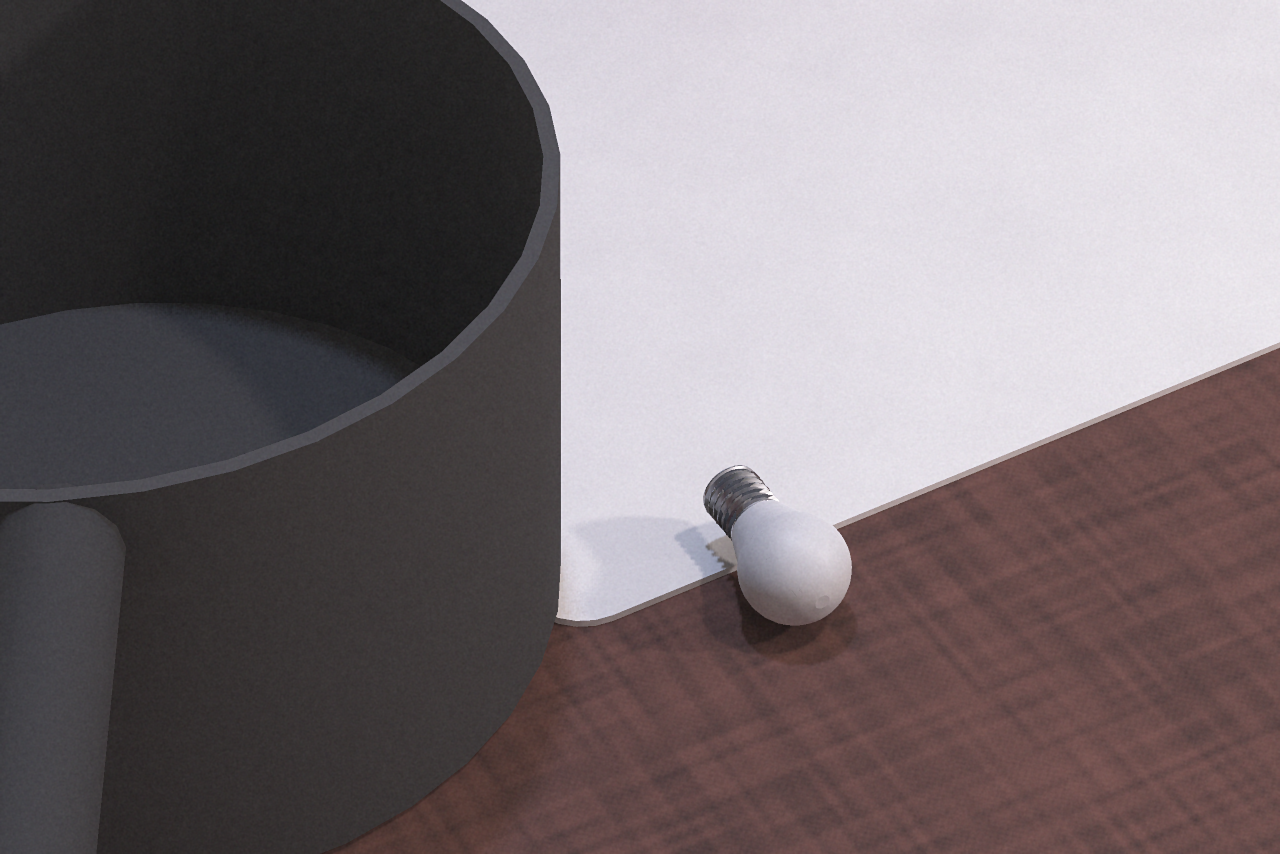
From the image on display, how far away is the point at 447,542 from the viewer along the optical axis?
70.7cm

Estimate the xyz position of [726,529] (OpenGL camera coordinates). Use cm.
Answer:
(1.6, -1.9, -77.8)

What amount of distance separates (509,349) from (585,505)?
10.3 cm

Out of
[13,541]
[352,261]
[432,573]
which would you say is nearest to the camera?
[13,541]

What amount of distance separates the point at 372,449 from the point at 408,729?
6.8cm

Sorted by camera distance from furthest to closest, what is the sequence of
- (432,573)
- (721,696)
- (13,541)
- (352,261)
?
(352,261)
(721,696)
(432,573)
(13,541)

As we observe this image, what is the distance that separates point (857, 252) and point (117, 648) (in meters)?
0.231

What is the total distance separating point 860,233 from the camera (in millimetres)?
862

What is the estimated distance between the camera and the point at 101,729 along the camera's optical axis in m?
0.616

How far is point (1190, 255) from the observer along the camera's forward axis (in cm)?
85.4

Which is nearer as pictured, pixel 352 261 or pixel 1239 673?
pixel 1239 673

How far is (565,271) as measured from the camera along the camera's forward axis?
2.800 feet

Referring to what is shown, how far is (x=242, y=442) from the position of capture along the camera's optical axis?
808 millimetres

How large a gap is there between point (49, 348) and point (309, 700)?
15.4cm

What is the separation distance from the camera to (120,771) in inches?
27.55

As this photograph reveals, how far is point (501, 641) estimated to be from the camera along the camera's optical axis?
0.739 meters

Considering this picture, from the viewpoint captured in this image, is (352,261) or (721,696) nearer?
(721,696)

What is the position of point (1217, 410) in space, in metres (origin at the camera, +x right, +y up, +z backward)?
(0.114, 0.003, -0.819)

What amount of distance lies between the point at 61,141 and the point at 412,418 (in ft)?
0.535

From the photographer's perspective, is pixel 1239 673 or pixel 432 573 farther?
pixel 1239 673

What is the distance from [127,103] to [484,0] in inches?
5.45

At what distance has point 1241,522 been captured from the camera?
2.604ft

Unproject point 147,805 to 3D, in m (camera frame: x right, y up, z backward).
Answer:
(-0.084, -0.064, -0.706)
